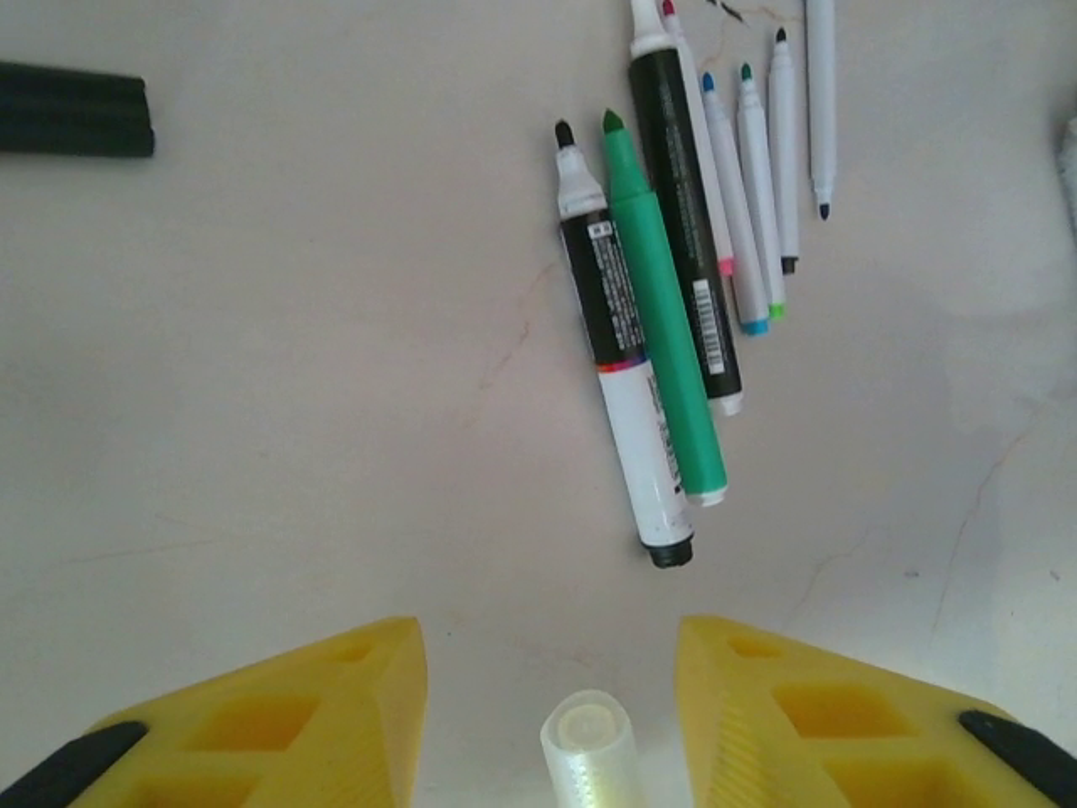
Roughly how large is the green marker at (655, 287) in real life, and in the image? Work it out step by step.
Real span ≈ 12.4 cm
Opposite edges: (610, 111), (712, 504)
Span in the image = √((712 - 610)² + (504 - 111)²) = 406 px
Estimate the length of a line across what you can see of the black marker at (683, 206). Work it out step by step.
Real span ≈ 1.4 cm
Opposite edges: (662, 211), (705, 202)
Span in the image = √((705 - 662)² + (211 - 202)²) = 44 px
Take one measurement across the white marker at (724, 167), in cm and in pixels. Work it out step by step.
Real span ≈ 8.8 cm
Opposite edges: (706, 75), (758, 334)
Span in the image = √((758 - 706)² + (334 - 75)²) = 264 px
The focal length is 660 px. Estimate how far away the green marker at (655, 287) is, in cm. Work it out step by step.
Distance = focal length × real span / span in the image = 660 × 12.4 / 406 = 20.2 cm
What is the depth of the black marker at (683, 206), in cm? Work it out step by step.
Distance = focal length × real span / span in the image = 660 × 1.4 / 44 = 21.0 cm
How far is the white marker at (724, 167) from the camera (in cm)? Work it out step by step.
Distance = focal length × real span / span in the image = 660 × 8.8 / 264 = 22.0 cm
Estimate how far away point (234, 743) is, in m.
0.067
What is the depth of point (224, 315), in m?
0.142
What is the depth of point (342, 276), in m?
0.156
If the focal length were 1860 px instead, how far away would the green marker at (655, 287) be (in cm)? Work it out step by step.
Distance = focal length × real span / span in the image = 1860 × 12.4 / 406 = 56.8 cm
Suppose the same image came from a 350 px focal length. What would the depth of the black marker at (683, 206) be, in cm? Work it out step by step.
Distance = focal length × real span / span in the image = 350 × 1.4 / 44 = 11.1 cm
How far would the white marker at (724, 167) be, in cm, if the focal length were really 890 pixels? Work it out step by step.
Distance = focal length × real span / span in the image = 890 × 8.8 / 264 = 29.7 cm
